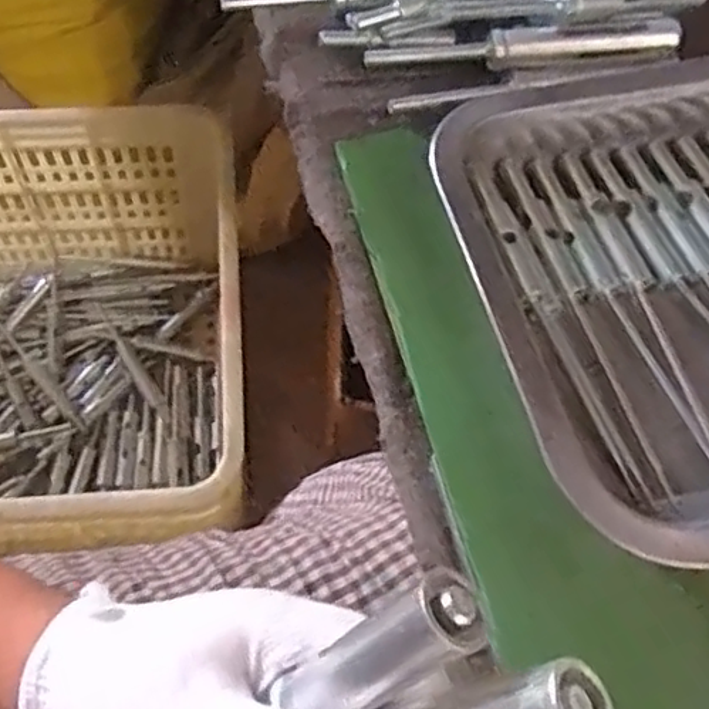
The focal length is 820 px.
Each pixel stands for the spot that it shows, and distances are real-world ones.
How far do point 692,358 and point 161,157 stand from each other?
58.1 cm

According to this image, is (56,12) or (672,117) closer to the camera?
(672,117)

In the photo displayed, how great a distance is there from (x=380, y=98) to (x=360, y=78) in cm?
1.5

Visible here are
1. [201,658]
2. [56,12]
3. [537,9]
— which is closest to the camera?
[201,658]

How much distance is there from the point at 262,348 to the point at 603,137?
23.07 inches

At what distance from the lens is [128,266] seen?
0.967m

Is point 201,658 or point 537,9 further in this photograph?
point 537,9

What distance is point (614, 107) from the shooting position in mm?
375

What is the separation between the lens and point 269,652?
0.256 m

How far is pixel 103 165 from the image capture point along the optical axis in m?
0.788

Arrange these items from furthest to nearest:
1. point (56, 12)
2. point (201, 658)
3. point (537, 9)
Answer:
point (56, 12), point (537, 9), point (201, 658)

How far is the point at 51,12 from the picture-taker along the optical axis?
0.917 meters

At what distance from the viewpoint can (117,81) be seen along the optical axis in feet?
3.376

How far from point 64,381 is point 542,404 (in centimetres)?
73.0

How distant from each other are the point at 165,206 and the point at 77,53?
292 millimetres

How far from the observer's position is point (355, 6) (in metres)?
0.395

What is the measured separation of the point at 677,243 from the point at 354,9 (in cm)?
18.2

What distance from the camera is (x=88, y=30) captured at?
954 mm

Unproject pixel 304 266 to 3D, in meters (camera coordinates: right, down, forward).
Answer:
(-0.060, -0.104, 0.937)

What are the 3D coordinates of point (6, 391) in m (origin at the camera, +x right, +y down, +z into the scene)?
(-0.394, 0.041, 0.898)

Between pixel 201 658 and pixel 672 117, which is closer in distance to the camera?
pixel 201 658

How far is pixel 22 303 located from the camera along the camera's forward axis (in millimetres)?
922

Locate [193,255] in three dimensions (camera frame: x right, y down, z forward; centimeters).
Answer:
(-19.7, -12.2, 97.3)
